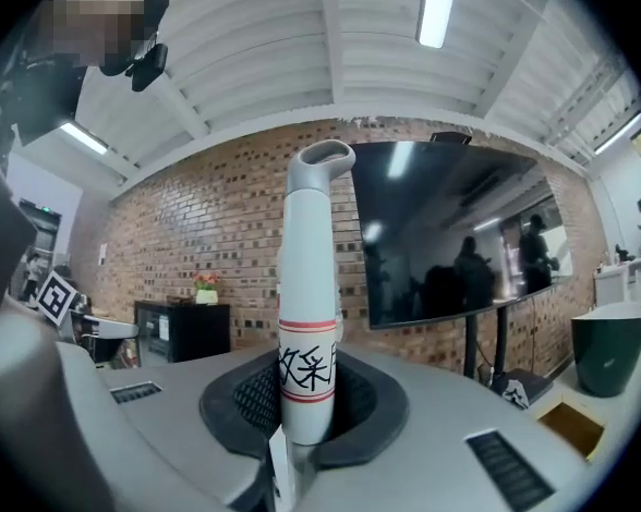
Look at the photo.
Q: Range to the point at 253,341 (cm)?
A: 89.4 centimeters
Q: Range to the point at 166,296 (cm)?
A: 101.0 centimeters
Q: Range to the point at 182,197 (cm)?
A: 118.3 centimeters
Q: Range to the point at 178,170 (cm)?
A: 127.9 centimeters
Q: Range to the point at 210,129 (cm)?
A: 146.8 centimeters
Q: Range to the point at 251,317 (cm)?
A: 92.5 centimeters
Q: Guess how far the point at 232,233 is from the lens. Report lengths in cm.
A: 104.7 centimeters
